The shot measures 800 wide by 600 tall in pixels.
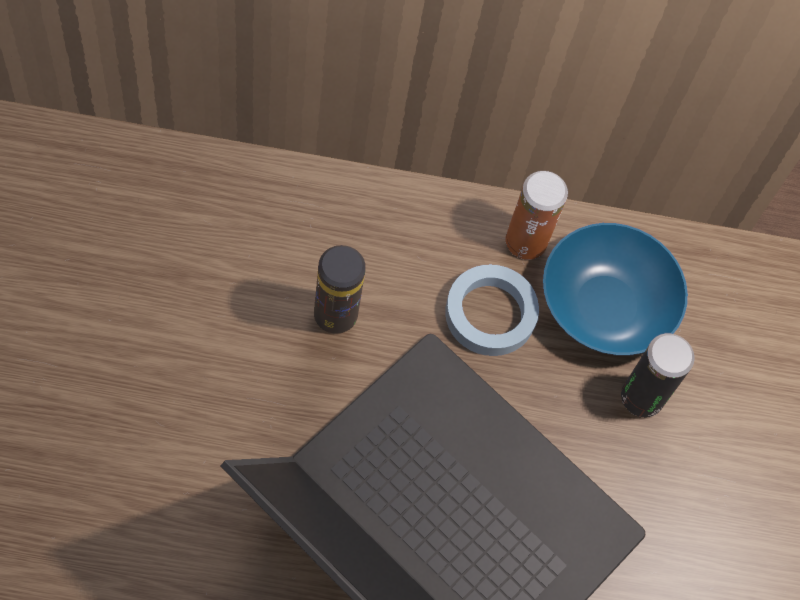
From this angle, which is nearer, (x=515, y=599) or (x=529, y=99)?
(x=515, y=599)

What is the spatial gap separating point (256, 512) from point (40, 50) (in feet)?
3.35

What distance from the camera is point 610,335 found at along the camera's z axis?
1710 mm

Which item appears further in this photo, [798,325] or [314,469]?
[798,325]

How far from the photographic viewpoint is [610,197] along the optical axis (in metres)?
2.41

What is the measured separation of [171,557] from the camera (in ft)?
5.08

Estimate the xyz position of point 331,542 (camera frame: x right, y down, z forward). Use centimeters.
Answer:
(-6.9, 24.5, 142.7)

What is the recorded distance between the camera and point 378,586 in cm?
142.0

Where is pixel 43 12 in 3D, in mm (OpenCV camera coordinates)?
(-548, -442, 2167)

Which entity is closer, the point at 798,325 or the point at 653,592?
the point at 653,592

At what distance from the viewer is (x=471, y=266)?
1.74 meters

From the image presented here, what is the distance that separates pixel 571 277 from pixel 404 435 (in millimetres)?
298

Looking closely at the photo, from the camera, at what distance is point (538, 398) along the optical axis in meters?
1.67

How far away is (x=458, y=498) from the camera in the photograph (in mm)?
1595

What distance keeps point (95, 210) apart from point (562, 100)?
0.80m

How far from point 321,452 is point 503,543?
0.752ft

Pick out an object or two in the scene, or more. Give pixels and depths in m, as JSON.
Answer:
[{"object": "laptop", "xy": [441, 495], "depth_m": 1.595}, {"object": "can", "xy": [657, 375], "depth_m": 1.564}]

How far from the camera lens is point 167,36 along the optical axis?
2.18 m
